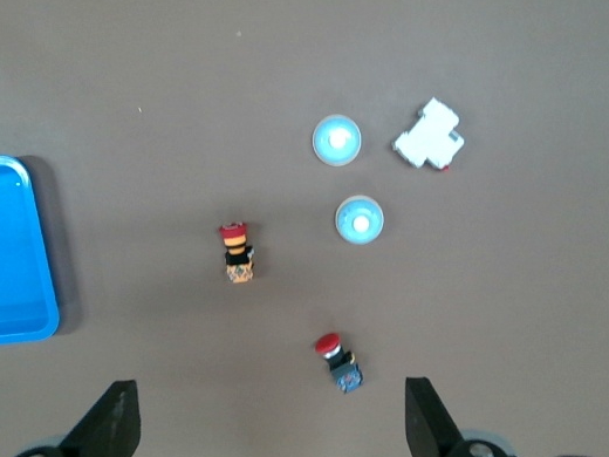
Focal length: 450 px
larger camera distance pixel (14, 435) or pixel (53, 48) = Pixel (14, 435)
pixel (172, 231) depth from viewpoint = 63.7 centimeters
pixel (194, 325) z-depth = 66.0 centimeters
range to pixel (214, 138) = 61.3 centimeters
